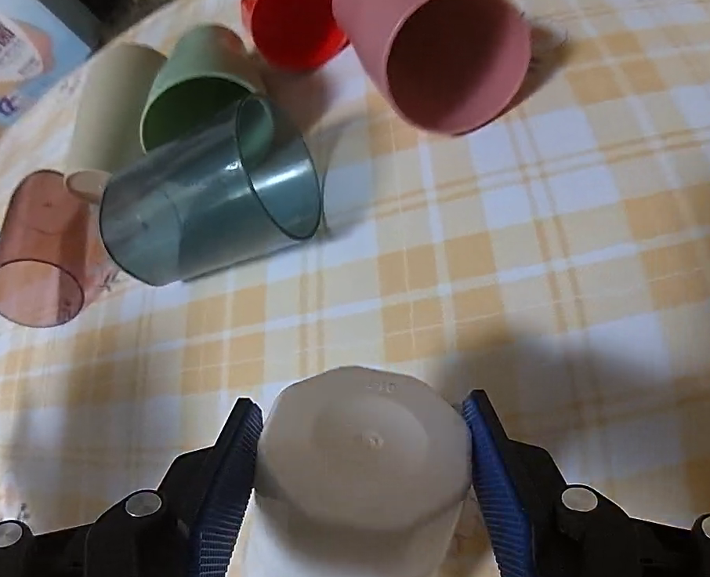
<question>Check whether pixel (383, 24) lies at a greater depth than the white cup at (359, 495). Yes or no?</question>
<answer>yes</answer>
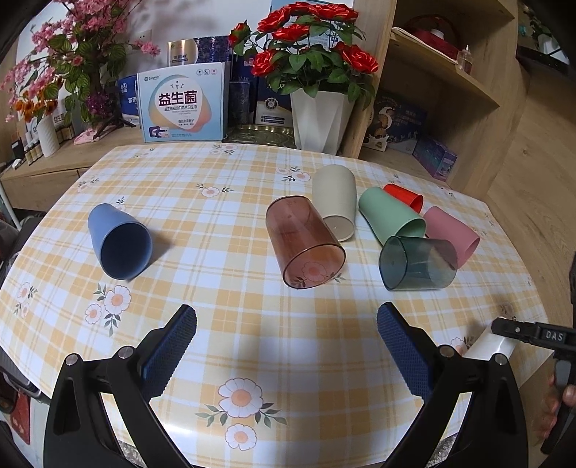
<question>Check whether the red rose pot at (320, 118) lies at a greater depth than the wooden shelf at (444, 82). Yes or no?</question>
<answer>no</answer>
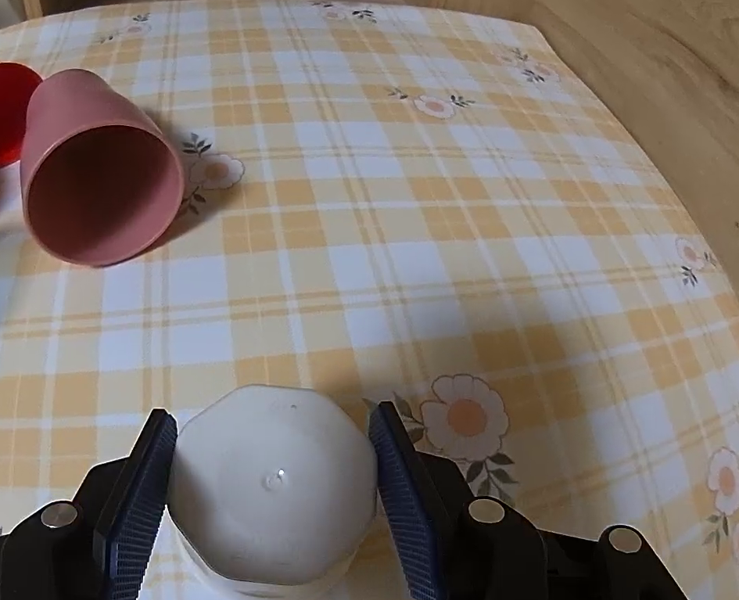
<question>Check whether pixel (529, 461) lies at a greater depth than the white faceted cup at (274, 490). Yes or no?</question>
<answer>yes</answer>
